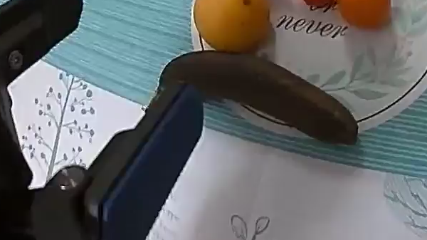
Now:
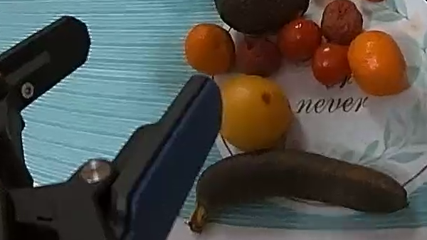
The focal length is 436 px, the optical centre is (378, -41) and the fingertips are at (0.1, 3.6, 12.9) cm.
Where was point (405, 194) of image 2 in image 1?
[356, 130]
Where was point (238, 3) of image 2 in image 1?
out of view
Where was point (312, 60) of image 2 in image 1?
out of view
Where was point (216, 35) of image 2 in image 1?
out of view
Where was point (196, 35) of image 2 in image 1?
out of view
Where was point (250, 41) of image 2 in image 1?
out of view
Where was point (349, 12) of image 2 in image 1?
out of view
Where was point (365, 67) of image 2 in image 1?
out of view
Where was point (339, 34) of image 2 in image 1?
out of view
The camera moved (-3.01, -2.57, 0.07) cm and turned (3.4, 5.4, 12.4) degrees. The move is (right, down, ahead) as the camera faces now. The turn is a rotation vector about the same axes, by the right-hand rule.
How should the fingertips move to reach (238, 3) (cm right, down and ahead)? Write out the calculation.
Same point in image 1: out of view, so can't triangulate
Depth ~ 30.2 cm
Right of the camera ~ -10.1 cm
Down from the camera ~ 3.2 cm
From the fingertips = (right, down, depth) - fingertips = (-10.1, 3.2, 30.2) - (0.1, 3.6, 12.9) = (-10.2, -0.4, 17.3) cm
Between the fingers? no
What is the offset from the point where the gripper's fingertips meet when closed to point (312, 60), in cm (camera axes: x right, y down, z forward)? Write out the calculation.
Same point in image 1: out of view, so can't triangulate
Depth ~ 30.2 cm
Right of the camera ~ -4.7 cm
Down from the camera ~ 7.2 cm
From the fingertips = (right, down, depth) - fingertips = (-4.7, 7.2, 30.2) - (0.1, 3.6, 12.9) = (-4.8, 3.6, 17.3) cm
Between the fingers? no
